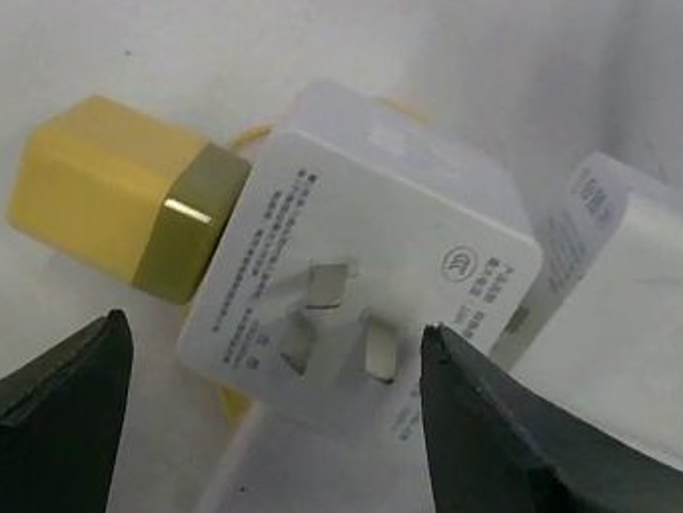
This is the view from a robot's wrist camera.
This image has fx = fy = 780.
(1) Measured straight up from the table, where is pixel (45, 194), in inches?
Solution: Its height is 2.8in.
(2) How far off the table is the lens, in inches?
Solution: The camera is at 8.9in.
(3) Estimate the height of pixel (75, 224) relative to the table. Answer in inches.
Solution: It's 2.8in up.
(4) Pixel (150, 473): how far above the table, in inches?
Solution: It's 0.0in up.
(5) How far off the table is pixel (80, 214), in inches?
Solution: It's 2.8in up.
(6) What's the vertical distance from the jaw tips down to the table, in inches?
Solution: I'd estimate 3.6in.
